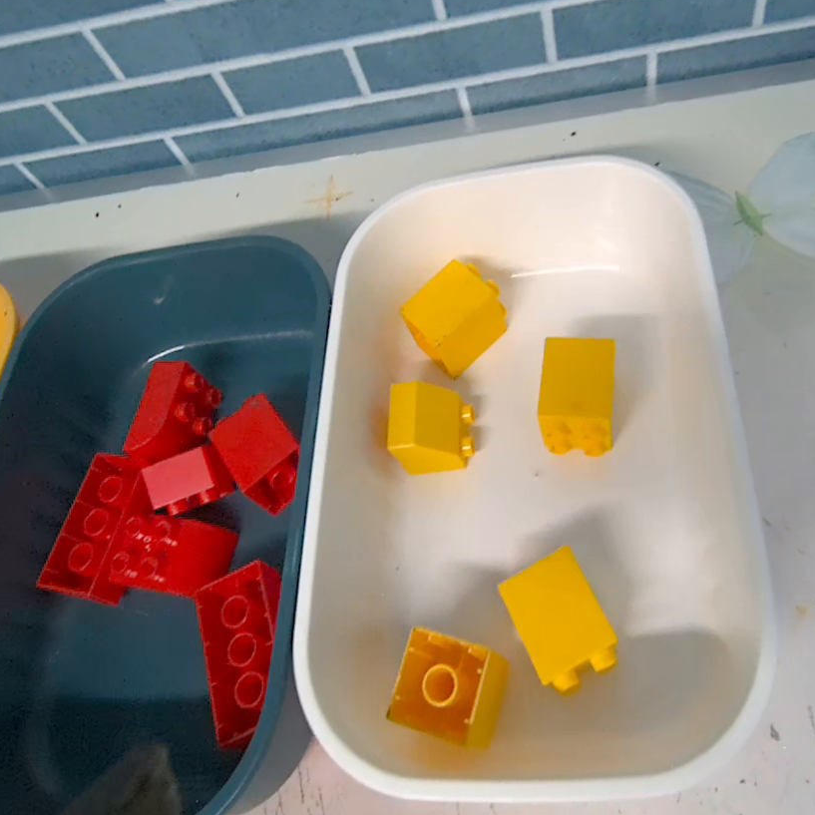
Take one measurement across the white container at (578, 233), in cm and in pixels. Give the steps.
True span ≈ 24.6 cm
Edge pixels: (488, 172), (549, 800)
Span in the image = sqrt((549 - 488)^2 + (800 - 172)^2) = 631 px
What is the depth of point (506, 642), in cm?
28.8
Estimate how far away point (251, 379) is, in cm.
37.5
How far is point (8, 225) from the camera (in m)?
0.485
